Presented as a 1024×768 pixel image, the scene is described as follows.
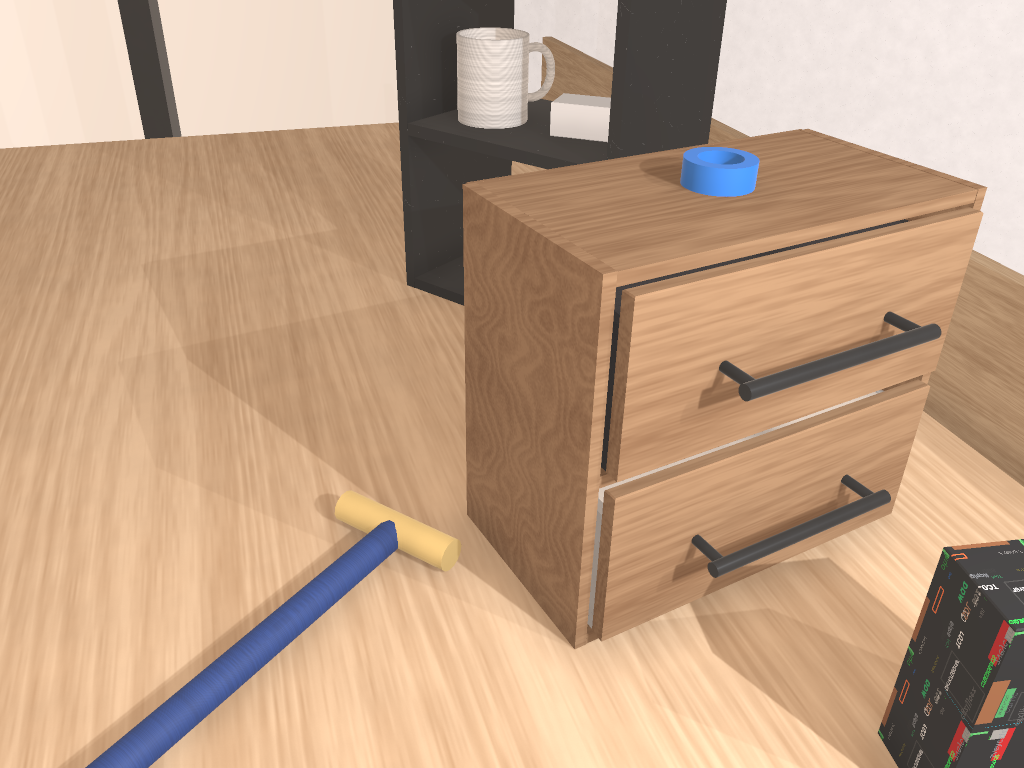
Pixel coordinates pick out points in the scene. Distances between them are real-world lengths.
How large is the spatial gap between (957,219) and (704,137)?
0.461 meters

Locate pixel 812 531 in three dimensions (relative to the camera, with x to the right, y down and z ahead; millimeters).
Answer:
(213, 104, 622)

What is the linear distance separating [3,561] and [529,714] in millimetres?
435

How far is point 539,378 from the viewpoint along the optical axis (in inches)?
22.50

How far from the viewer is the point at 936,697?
50.3cm

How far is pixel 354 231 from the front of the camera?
1306 millimetres

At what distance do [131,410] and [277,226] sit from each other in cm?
51.1

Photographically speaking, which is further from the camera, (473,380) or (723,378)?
(473,380)

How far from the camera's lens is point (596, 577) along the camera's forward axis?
604 millimetres

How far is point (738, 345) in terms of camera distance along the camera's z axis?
54.2cm

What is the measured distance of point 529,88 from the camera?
4.323m

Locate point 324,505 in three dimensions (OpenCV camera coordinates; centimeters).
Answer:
(-16.2, 10.5, 75.8)

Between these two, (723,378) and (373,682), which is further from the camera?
(373,682)

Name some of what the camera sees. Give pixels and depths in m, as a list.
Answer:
- mug [497, 76]: 0.987 m

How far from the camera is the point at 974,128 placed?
3.108 meters

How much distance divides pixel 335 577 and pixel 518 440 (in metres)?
0.172

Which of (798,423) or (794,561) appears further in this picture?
(794,561)

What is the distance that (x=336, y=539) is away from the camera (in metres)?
0.721
